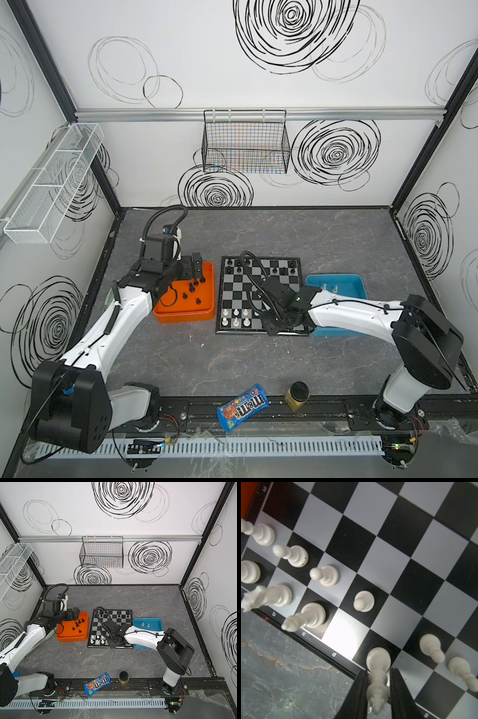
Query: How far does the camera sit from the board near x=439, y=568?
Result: Roughly 96mm.
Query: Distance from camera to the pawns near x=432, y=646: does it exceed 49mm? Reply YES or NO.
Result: YES.
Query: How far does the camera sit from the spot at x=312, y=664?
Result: Roughly 147mm.
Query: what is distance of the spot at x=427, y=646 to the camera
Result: Roughly 95mm.
